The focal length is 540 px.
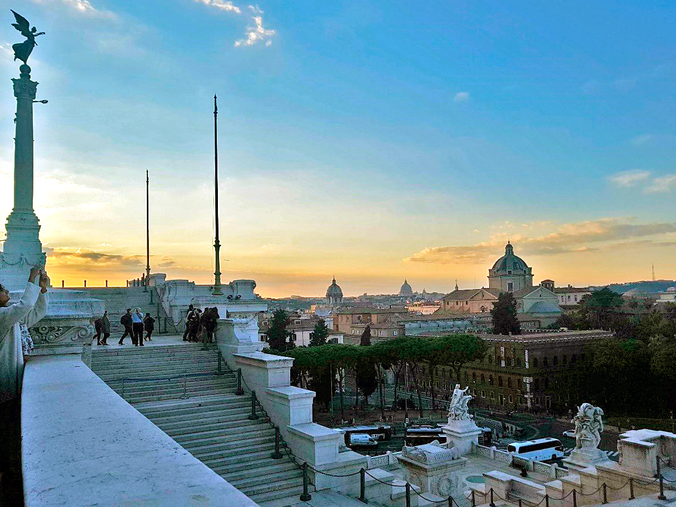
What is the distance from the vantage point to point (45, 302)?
7494mm

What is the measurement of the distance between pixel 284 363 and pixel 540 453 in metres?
22.4

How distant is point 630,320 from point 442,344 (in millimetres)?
42412

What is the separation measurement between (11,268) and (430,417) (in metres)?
33.8

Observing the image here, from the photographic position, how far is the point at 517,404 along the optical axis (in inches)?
2191

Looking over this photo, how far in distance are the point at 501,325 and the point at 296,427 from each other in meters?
64.4

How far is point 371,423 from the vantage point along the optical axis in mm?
41076

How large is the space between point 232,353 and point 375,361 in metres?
31.8

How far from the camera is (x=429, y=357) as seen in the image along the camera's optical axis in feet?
144

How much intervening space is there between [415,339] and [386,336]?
34358 millimetres

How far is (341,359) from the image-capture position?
41.5 meters

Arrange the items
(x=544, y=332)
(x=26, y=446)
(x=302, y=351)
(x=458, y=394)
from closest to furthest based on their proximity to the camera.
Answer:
(x=26, y=446)
(x=458, y=394)
(x=302, y=351)
(x=544, y=332)

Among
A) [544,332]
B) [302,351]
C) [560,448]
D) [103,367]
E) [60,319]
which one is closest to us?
[60,319]

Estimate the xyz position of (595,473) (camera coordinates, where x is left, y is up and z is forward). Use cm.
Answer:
(-641, -548, 1337)

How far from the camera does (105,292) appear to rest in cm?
2052

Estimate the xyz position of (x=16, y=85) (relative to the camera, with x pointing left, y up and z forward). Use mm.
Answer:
(11567, 6057, 19276)

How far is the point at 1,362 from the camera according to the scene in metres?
6.52

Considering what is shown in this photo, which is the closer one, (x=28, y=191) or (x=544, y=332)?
(x=28, y=191)

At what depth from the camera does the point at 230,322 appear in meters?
13.3

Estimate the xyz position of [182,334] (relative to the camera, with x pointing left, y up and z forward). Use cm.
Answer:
(540, -281, 1865)

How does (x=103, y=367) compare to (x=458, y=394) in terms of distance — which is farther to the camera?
(x=458, y=394)

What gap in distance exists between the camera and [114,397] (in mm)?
5637
